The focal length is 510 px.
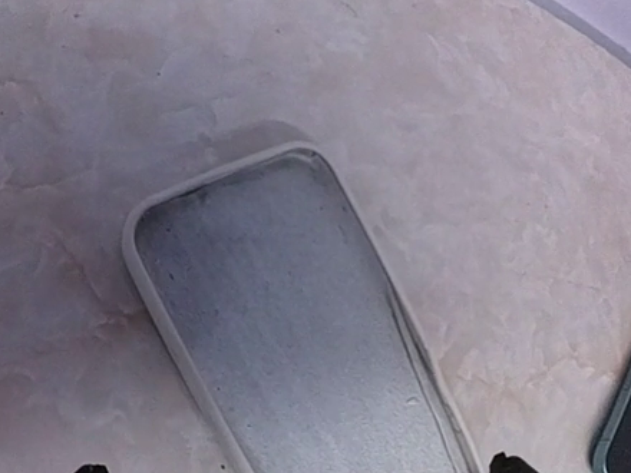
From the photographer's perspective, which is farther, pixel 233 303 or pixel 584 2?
pixel 584 2

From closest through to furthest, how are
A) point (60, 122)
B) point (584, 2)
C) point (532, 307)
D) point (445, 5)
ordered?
point (60, 122) → point (532, 307) → point (445, 5) → point (584, 2)

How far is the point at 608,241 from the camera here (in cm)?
24.6

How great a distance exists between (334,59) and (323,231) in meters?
0.072

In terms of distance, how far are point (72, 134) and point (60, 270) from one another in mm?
44

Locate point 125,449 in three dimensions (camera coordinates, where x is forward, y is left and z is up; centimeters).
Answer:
(13.2, 5.5, -6.2)

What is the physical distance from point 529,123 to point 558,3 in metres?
0.127

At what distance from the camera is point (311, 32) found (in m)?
0.192

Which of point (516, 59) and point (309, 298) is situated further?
point (516, 59)

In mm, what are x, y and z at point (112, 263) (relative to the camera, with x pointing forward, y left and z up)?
(143, 60, -8)

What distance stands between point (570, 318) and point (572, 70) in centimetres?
15.2

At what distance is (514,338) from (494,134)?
3.67 inches

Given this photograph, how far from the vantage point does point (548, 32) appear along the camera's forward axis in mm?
268

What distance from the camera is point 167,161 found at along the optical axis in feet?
0.514

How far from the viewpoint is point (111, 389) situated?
135mm

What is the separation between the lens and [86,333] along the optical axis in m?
0.135

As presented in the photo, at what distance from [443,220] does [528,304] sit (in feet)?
0.187

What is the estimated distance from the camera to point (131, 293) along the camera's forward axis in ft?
0.470

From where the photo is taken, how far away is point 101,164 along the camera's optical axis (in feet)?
0.484

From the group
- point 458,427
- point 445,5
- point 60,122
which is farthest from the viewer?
point 445,5

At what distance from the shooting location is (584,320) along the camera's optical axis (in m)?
0.224

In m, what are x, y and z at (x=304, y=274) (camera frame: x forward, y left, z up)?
(0.166, 0.004, -0.012)

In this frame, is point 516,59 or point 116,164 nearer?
point 116,164
